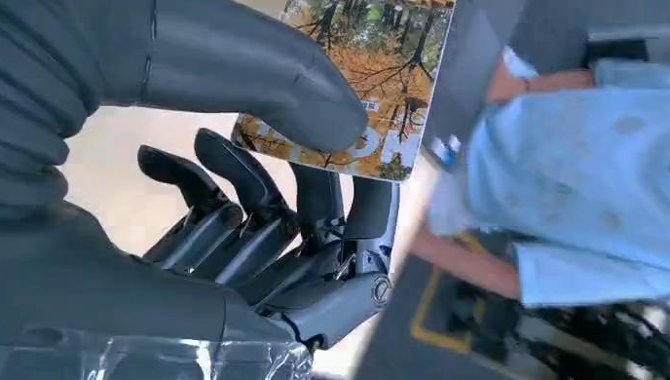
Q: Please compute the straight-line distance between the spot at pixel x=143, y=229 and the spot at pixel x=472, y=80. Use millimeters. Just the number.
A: 408
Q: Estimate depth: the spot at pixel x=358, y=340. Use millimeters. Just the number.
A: 460
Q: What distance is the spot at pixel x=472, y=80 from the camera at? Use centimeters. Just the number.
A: 51.7
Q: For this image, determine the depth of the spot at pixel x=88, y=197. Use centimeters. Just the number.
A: 27.6
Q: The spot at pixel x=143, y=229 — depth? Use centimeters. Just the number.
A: 30.2
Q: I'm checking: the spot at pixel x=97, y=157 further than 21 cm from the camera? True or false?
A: true
